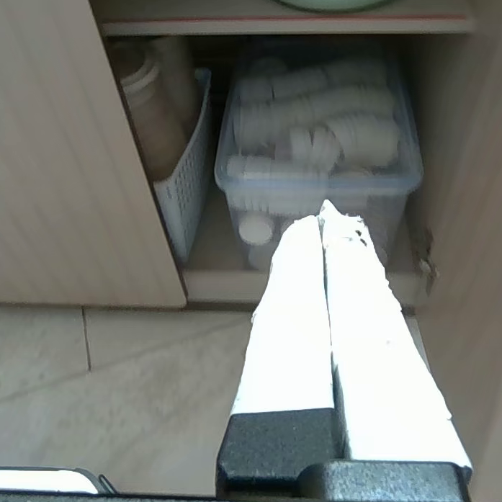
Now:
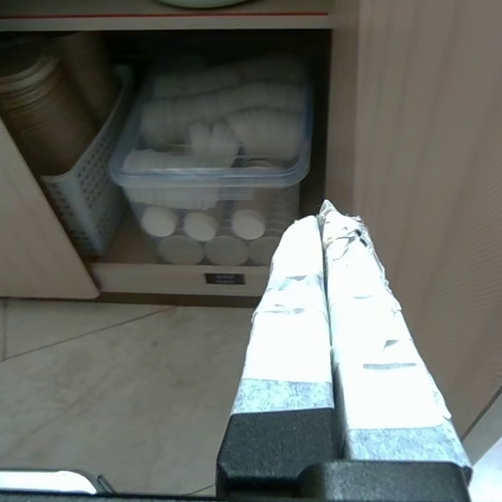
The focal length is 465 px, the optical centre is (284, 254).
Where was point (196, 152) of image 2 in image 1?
[298, 158]
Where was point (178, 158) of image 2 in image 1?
[283, 164]
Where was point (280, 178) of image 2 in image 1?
[396, 185]
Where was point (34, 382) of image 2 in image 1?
[125, 393]
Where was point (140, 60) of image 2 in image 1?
[217, 63]
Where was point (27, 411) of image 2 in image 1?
[122, 424]
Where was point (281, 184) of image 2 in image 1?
[396, 190]
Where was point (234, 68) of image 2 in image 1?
[320, 71]
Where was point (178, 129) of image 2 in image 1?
[272, 134]
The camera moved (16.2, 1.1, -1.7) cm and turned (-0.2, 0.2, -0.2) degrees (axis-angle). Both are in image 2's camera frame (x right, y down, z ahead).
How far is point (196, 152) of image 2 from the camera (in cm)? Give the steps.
Match in image 1: (298, 158)
Lens distortion: small
Without the rotation = (298, 158) rotated by (0.2, -0.2, 0.2) degrees = (297, 156)
Shift in x = 297 - 196 = 101 px
Pixels from centre = 297 - 284 = 13 px
Depth = (focal length * move right - pixels from centre * move ahead) / shift = (465 * 16.2 - 13 * (-1.7)) / 101 = (7533 - (-22.1)) / 101 = 7555.1 / 101 = 74.8 cm
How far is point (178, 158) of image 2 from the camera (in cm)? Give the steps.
Match in image 1: (283, 164)
Lens distortion: small
Without the rotation = (283, 164) rotated by (0.2, -0.2, 0.2) degrees = (282, 162)
Shift in x = 282 - 178 = 104 px
Pixels from centre = 282 - 284 = -2 px
Depth = (focal length * move right - pixels from centre * move ahead) / shift = (465 * 16.2 - (-2) * (-1.7)) / 104 = (7533 - 3.4) / 104 = 7529.6 / 104 = 72.4 cm
